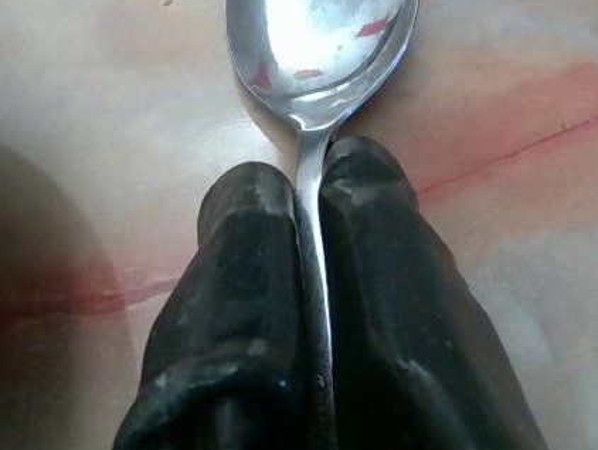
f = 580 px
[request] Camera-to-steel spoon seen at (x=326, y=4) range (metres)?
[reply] 0.115
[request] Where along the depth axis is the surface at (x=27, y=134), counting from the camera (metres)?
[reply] 0.121
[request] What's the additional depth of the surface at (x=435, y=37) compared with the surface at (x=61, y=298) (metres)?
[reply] 0.023
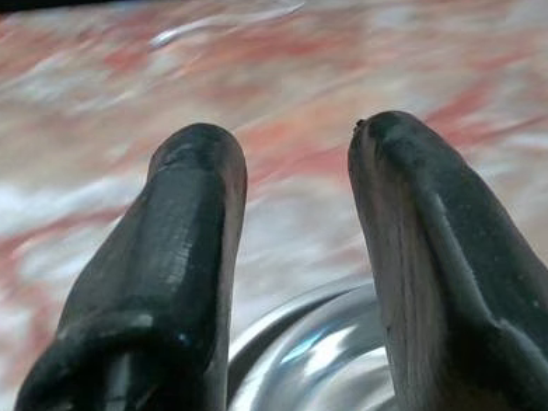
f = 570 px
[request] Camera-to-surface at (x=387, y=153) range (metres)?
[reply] 0.079
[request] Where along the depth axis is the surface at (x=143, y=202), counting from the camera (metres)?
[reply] 0.065
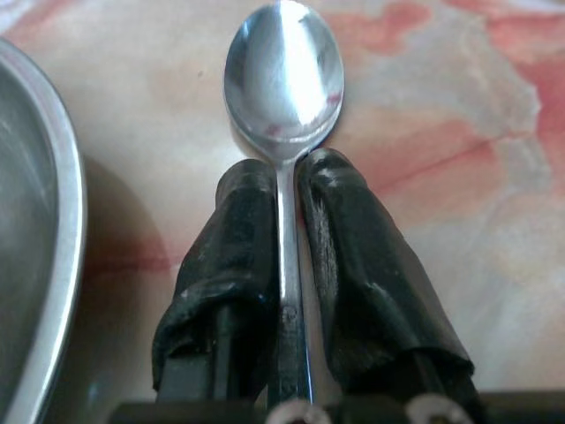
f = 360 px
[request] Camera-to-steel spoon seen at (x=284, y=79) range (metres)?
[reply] 0.116
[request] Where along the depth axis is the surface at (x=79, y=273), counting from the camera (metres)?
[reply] 0.061
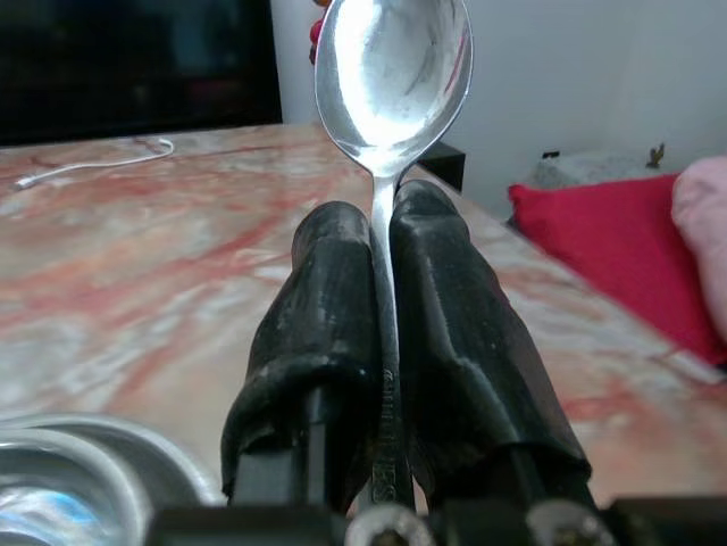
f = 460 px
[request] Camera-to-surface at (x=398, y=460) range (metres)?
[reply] 0.079
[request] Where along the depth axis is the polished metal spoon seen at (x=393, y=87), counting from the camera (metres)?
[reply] 0.115
